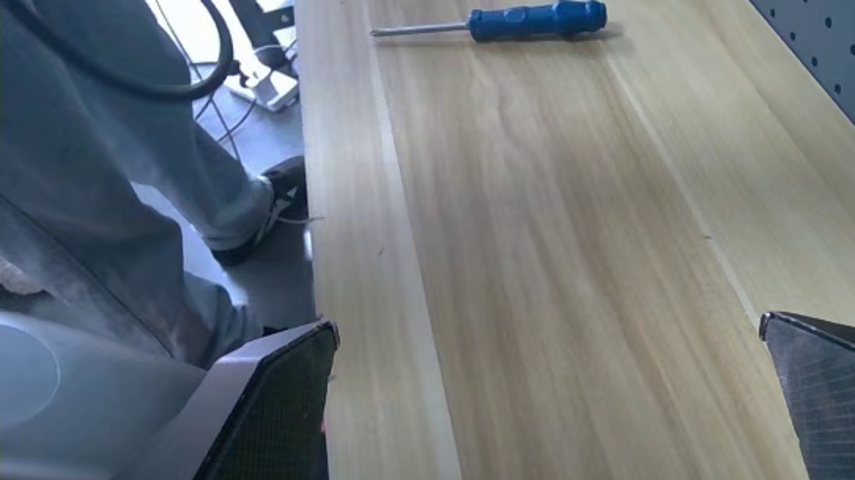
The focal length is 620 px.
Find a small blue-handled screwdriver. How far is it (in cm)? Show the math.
Pixel: (569, 18)
Edges: (375, 29), (606, 16)
Size in pixels = sqrt((606 - 375)**2 + (29 - 16)**2) = 231 px
Physical size ~ 15.5 cm
Depth = focal length * physical size / size in pixels = 620 * 15.5 / 231 = 41.6 cm
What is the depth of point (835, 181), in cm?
30.4
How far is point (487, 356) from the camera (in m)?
0.276
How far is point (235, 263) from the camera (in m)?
1.174
